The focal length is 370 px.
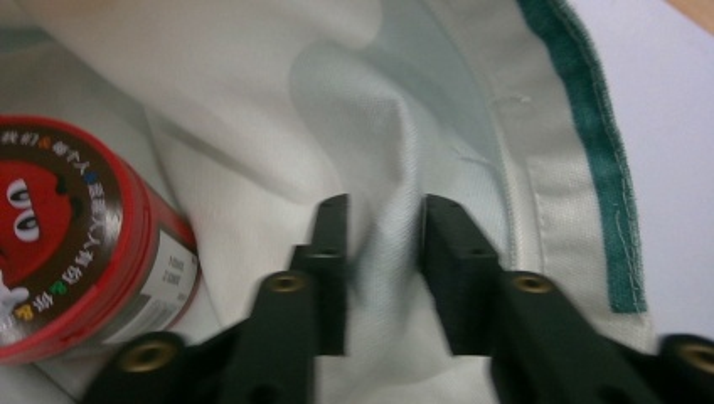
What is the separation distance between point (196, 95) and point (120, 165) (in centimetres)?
5.7

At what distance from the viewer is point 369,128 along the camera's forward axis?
13.1 centimetres

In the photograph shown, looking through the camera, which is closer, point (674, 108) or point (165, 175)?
point (165, 175)

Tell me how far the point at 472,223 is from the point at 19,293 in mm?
105

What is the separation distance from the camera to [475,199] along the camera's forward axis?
0.158 meters

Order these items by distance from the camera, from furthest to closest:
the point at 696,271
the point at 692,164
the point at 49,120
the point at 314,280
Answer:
the point at 692,164 → the point at 696,271 → the point at 49,120 → the point at 314,280

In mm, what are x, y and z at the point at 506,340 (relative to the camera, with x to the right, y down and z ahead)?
(26, 24, 63)

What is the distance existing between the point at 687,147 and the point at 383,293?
0.807ft

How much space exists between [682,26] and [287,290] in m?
0.345

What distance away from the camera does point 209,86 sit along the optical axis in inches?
5.72

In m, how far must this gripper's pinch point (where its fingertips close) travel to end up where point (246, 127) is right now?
0.072

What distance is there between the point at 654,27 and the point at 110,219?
344mm

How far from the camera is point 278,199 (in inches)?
5.94

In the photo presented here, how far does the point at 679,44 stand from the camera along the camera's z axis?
0.836 ft

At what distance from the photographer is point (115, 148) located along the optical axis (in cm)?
17.2

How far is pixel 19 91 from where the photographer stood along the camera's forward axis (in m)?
0.175

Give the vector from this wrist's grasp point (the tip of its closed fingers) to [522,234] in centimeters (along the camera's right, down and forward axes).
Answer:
(6.1, 0.7, 4.1)

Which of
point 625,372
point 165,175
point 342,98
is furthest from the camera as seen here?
point 165,175

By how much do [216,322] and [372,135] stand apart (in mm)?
96

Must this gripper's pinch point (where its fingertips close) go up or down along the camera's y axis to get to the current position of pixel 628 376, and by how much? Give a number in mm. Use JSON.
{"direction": "down", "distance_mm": 17}

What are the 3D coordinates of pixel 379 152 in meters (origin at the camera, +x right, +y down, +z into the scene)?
(0.008, -0.017, 0.126)

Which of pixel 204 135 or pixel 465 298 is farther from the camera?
pixel 204 135

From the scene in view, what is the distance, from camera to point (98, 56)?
14.1cm

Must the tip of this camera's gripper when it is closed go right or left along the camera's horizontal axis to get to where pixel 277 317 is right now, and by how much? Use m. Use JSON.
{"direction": "left", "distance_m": 0.022}

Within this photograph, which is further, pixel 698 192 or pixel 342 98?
pixel 698 192

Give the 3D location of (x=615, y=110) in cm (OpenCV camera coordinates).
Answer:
(16.1, -5.7, 22.6)

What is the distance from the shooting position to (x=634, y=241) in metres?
0.133
